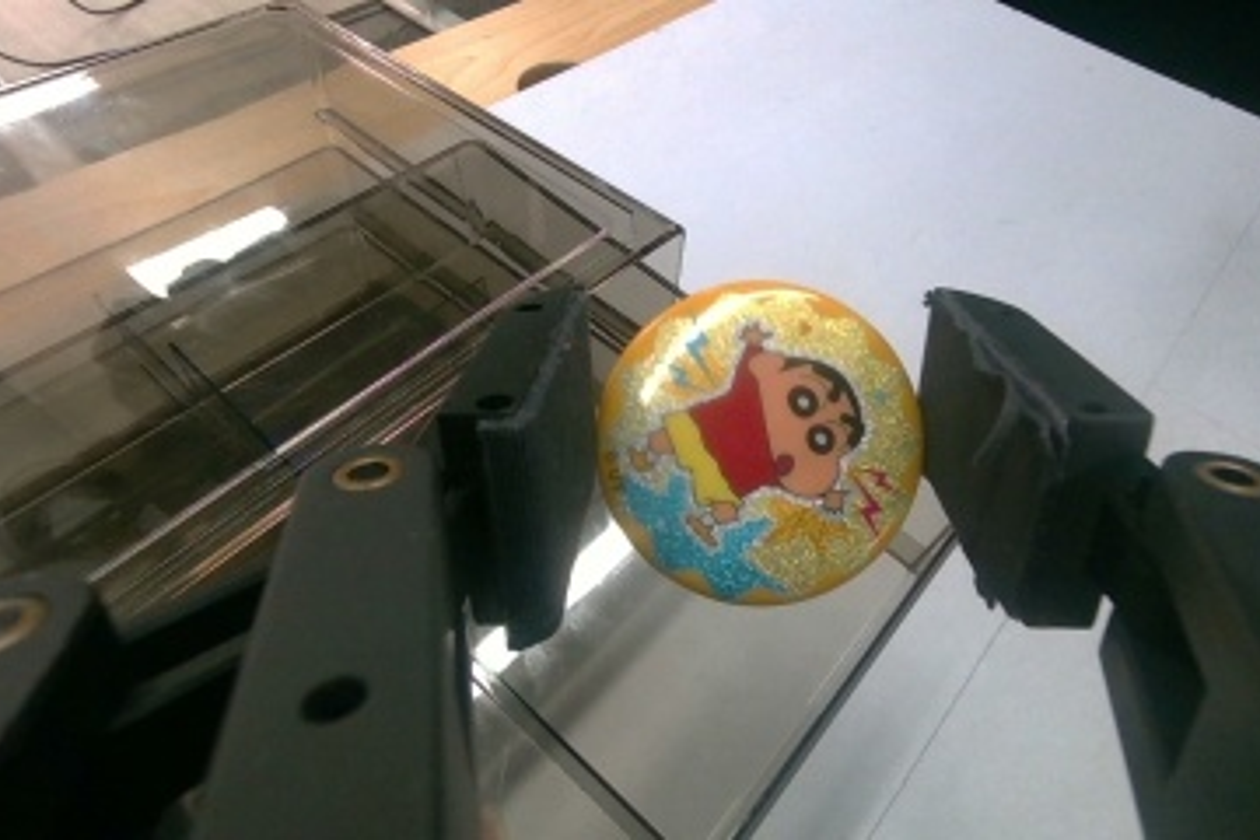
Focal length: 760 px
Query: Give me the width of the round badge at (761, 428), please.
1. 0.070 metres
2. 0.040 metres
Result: 2.
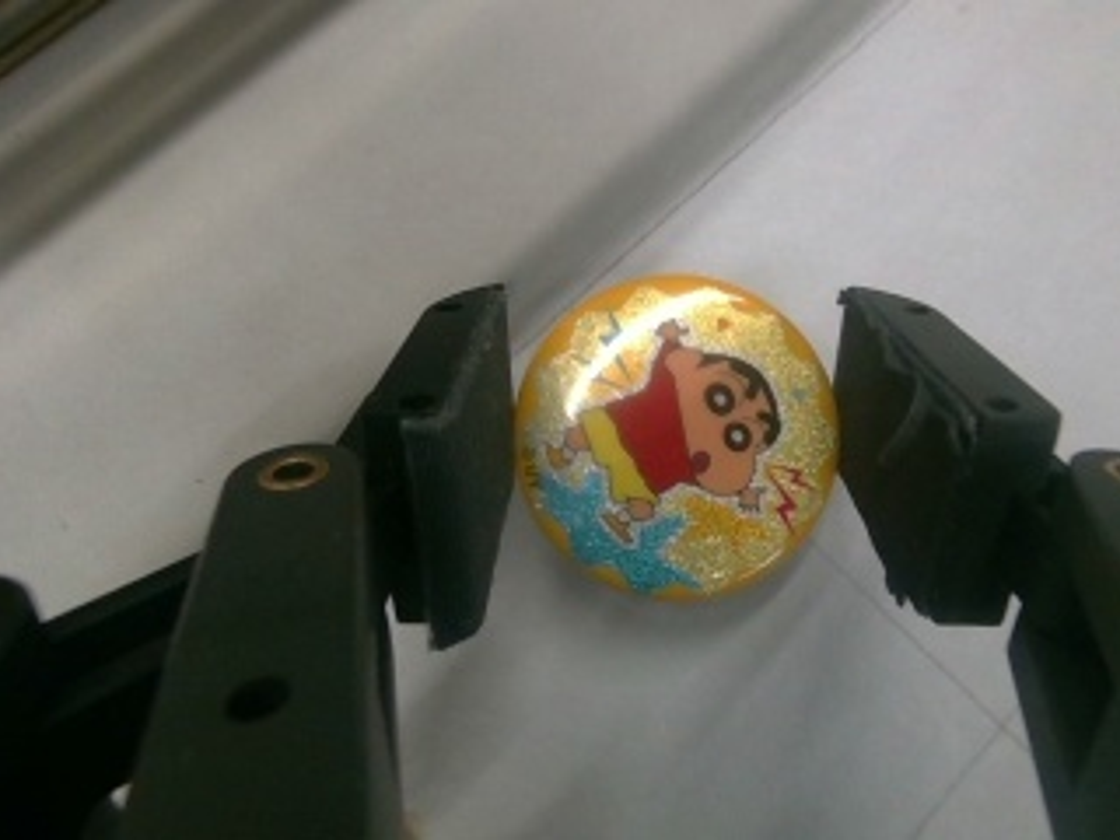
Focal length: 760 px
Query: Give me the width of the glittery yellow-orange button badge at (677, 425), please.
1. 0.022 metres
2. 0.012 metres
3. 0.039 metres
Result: 3.
